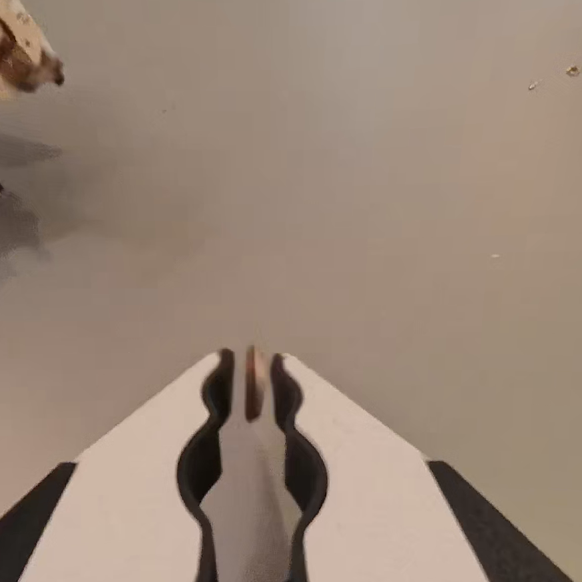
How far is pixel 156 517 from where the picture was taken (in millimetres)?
76

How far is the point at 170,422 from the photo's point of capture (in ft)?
0.330

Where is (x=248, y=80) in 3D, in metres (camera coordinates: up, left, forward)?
(0.095, 0.023, 0.287)

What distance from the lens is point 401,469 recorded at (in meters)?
0.090

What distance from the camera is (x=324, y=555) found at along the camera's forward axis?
0.071 meters

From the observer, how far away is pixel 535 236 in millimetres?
225

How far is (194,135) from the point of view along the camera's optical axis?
264 millimetres

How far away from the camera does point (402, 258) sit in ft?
0.720

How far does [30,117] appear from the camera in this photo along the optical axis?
0.899ft

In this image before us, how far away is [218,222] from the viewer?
0.761 ft
